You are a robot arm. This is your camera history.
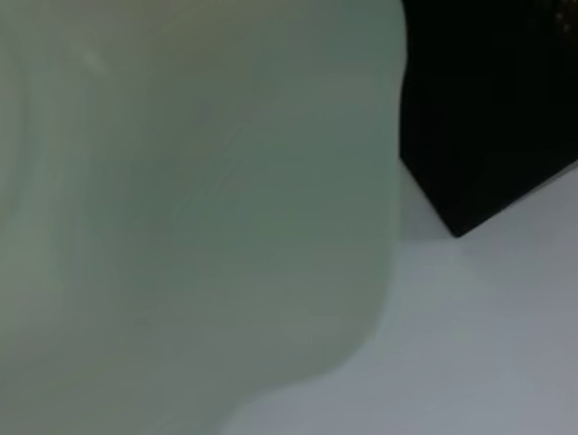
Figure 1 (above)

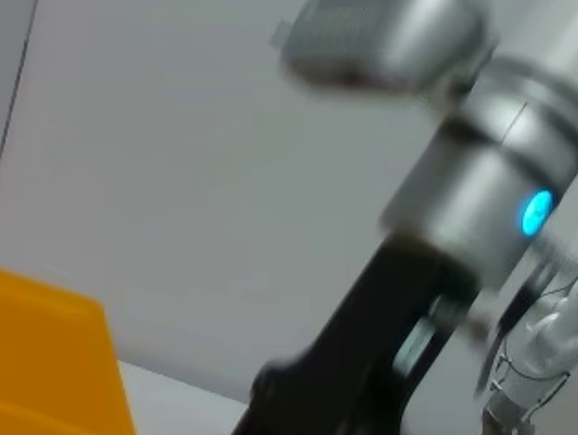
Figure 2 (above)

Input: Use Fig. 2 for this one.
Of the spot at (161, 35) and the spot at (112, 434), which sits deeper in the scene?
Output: the spot at (161, 35)
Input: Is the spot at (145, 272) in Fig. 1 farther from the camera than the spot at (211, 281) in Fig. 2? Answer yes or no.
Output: no
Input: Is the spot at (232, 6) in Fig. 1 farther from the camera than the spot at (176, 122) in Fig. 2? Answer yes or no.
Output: no
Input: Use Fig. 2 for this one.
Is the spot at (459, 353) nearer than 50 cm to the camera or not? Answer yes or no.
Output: no
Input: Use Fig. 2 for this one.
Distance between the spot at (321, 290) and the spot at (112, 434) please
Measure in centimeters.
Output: 31.0 cm
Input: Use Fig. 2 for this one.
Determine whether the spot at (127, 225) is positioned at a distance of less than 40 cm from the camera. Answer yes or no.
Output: no
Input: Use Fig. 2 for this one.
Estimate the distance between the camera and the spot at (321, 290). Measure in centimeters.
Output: 81.2 cm
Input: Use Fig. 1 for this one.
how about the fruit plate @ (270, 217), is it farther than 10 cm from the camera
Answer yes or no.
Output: yes
